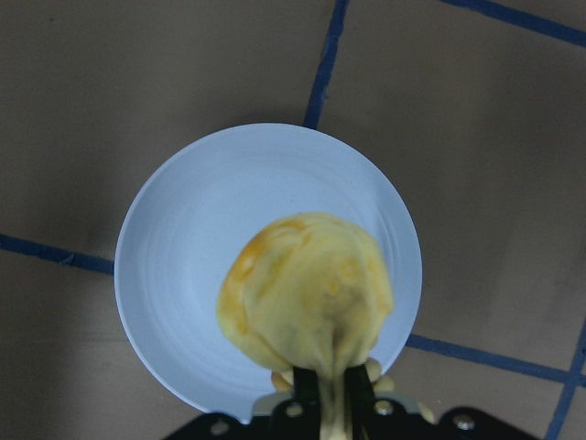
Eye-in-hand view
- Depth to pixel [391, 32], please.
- Roughly 282mm from the viewpoint.
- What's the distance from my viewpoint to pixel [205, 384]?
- Approximately 286mm.
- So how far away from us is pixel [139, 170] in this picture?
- I'd estimate 284mm.
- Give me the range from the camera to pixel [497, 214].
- Roughly 300mm.
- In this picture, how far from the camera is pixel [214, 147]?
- 264mm.
